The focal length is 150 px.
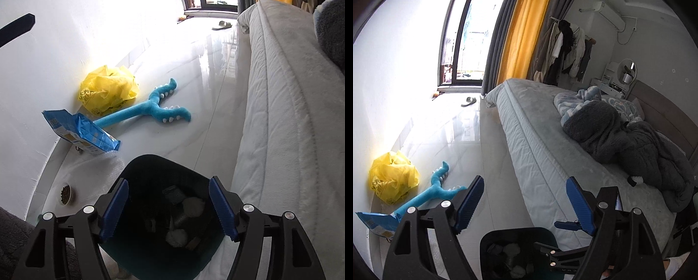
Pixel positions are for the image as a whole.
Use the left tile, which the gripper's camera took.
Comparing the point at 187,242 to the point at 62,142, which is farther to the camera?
the point at 62,142

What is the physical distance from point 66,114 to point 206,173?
1.670 ft

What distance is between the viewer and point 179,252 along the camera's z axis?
14.56 inches

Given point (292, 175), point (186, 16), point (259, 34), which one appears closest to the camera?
point (292, 175)

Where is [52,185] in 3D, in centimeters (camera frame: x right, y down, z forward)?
(-70.2, 26.6, 64.8)

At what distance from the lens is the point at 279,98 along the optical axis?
0.158m

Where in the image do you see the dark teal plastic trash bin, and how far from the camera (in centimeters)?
(149, 163), 28.7 centimeters

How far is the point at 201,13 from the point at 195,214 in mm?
2061

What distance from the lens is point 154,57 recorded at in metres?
1.014

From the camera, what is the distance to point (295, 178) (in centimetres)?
9.2

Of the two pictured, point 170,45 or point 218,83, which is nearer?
point 218,83

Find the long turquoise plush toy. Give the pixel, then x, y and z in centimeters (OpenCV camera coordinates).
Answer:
(149, 109), at (-10.7, -14.4, 68.5)

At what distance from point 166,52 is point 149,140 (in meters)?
0.761

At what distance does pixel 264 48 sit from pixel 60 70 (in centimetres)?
88.1

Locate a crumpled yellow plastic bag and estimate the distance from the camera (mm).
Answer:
[107, 91], 697 mm

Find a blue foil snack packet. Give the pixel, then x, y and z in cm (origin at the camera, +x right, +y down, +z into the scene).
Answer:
[82,131], at (-31.0, -3.1, 45.8)

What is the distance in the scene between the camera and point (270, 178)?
12.8 centimetres

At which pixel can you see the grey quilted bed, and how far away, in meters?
(291, 121), 0.121 meters

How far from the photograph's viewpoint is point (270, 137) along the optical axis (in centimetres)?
15.6

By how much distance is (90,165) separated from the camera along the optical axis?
65.0 centimetres

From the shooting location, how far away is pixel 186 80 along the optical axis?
79.7 cm

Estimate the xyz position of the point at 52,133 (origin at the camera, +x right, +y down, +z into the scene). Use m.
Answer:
(-0.651, -0.034, 0.635)
